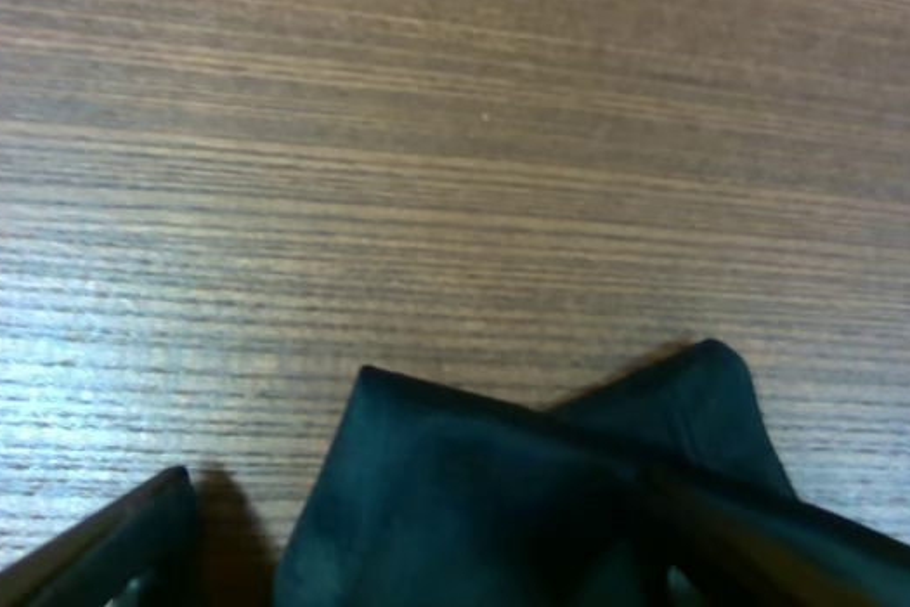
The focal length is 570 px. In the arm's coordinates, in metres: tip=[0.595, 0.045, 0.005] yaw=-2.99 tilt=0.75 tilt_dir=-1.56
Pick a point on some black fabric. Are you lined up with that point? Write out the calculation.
Black fabric: pixel (489, 502)
Spot straight below the gripper: (406, 491)
Gap right in the image ~ 0.016 m
Gap up in the image ~ -0.002 m
Image right, in the arm's axes = (cos(yaw), sin(yaw)) = (cos(-2.99), sin(-2.99)) = (-0.989, -0.151)
Image up, in the arm's axes = (-sin(yaw), cos(yaw)) = (0.151, -0.989)
Move = gap right * image right + gap up * image up = 0.016 * (-0.989, -0.151) + (-0.002) * (0.151, -0.989) = (-0.016, 0.000) m
New position = tip + move = (0.595, 0.045) + (-0.016, 0.000) = (0.579, 0.045) m
Distance to move = sqrt((-0.016)**2 + 0.000**2) = 0.016 m
Lined up (within 0.02 m)? 0.016 < 0.02, so yes
